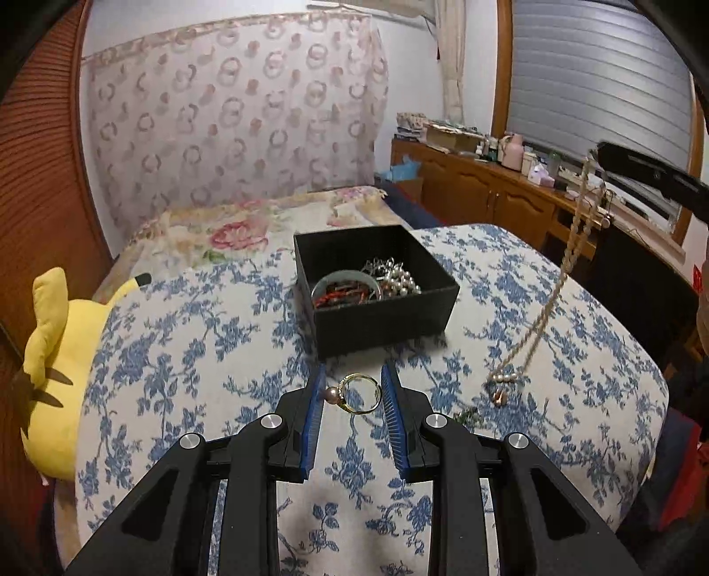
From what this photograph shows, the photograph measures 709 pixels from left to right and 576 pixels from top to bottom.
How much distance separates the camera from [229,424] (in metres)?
0.18

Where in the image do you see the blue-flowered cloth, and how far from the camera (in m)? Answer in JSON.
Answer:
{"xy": [186, 355], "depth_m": 0.223}

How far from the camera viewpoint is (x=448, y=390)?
0.21 meters

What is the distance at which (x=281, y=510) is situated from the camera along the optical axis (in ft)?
0.43

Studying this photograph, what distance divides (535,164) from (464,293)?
1.51 meters

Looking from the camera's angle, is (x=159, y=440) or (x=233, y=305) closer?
(x=159, y=440)

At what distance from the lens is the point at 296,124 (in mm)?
1673

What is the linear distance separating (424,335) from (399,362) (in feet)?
0.14

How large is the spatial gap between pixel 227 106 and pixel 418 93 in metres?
1.57

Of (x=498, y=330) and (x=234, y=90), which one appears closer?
(x=498, y=330)

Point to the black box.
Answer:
(377, 284)

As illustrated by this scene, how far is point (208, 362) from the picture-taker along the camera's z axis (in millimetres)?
220

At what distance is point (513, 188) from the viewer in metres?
1.21

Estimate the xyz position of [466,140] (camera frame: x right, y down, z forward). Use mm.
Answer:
(753, -1083, 1485)

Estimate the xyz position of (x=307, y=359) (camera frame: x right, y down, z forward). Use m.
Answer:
(-0.041, 0.050, 0.231)

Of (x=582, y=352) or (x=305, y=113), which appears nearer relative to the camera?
(x=582, y=352)

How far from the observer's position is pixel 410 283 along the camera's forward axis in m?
0.28

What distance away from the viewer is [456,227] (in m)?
0.46

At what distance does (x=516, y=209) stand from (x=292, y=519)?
1.57m
